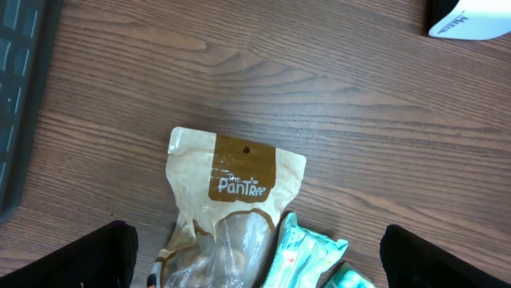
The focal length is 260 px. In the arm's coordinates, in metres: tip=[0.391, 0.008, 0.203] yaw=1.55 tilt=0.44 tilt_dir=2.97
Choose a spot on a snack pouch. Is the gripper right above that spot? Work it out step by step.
Snack pouch: pixel (235, 176)
Spot straight below the gripper: (243, 176)
Error right in the picture: about -0.008 m
Error up in the picture: about 0.000 m
Picture right, in the arm's axes = (cos(yaw), sin(yaw)) = (cos(1.55), sin(1.55)) = (0.021, 1.000)
Picture up, in the arm's axes = (-sin(yaw), cos(yaw)) = (-1.000, 0.021)
Move = error right * picture right + error up * picture up = -0.008 * (0.021, 1.000) + 0.000 * (-1.000, 0.021) = (0.000, -0.008) m
Goal = tip + move = (0.391, 0.008) + (0.000, -0.008) = (0.391, 0.000) m
Distance to move = sqrt(0.000^2 + (-0.008)^2) = 0.008 m
Lined up (within 0.02 m)? 0.008 < 0.02, so yes
